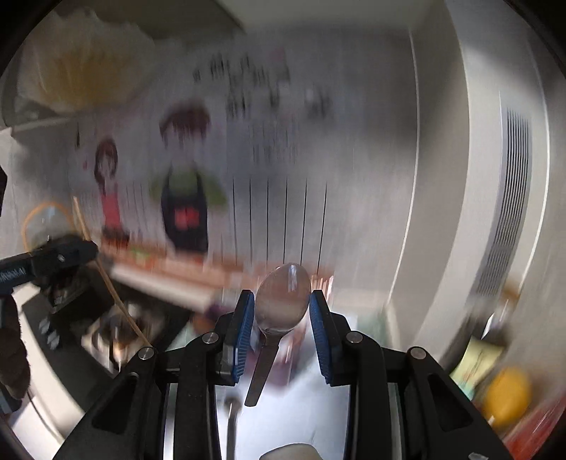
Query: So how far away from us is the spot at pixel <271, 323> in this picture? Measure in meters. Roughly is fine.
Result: 0.12 m
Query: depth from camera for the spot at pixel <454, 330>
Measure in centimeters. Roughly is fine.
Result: 26 cm
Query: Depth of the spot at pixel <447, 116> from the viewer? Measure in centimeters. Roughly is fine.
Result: 21 cm
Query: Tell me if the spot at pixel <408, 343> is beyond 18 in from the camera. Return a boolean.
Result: False
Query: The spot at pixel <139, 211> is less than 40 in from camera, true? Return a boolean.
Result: True
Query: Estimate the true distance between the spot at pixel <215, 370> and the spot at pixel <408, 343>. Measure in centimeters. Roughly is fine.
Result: 37 cm
